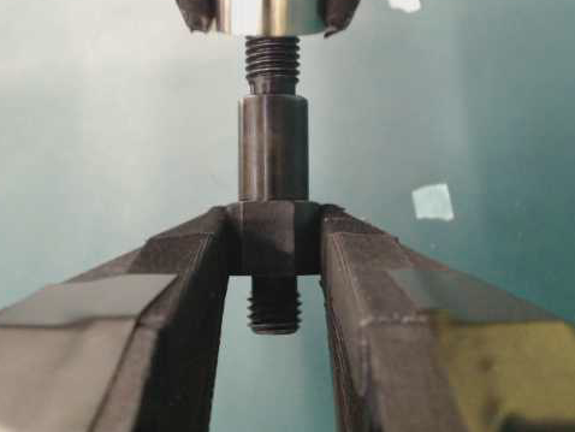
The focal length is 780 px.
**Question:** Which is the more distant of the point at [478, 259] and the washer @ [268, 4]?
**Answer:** the point at [478, 259]

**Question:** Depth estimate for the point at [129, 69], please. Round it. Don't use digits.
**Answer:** twelve inches

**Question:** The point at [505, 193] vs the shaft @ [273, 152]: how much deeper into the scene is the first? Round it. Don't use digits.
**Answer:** four inches

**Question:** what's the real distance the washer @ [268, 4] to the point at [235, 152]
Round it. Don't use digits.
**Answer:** five inches

